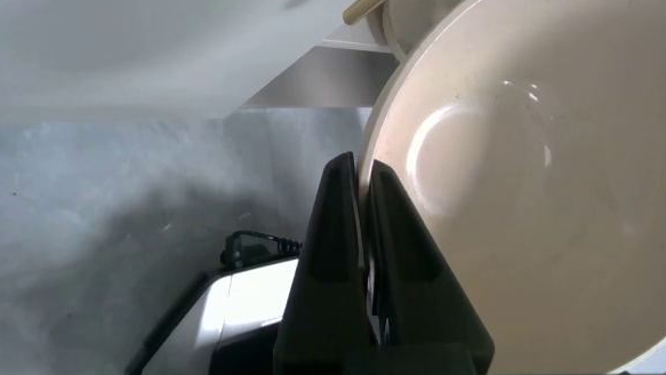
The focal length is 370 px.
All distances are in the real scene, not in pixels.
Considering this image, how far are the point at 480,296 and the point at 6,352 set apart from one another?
28.32 inches

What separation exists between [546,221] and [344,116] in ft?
2.353

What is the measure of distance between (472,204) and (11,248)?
26.67 inches

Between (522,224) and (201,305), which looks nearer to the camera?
(522,224)

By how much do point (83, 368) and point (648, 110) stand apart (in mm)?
802

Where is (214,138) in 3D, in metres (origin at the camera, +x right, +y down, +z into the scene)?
(-0.229, -0.094, 0.719)

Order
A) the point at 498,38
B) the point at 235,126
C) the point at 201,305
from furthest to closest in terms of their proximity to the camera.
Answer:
the point at 235,126, the point at 201,305, the point at 498,38

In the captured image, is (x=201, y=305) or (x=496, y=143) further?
(x=201, y=305)

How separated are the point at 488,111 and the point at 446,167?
0.033 m

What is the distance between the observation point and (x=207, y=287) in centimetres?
49.7

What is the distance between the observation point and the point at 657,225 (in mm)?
169

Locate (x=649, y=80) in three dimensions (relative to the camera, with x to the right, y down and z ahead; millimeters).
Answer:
(132, -45, 155)

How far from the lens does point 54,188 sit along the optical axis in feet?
1.918

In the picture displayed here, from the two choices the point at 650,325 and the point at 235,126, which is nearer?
the point at 650,325

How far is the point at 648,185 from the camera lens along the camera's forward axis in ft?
0.555

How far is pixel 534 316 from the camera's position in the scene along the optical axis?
6.83 inches

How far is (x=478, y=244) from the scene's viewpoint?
185 mm

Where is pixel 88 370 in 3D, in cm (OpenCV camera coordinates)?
(-41.6, 31.3, 62.7)

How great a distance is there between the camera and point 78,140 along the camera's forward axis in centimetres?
60.1

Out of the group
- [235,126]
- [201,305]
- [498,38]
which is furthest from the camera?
[235,126]

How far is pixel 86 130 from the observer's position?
23.81 inches

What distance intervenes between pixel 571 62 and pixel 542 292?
106 mm

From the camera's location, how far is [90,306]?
0.621 meters
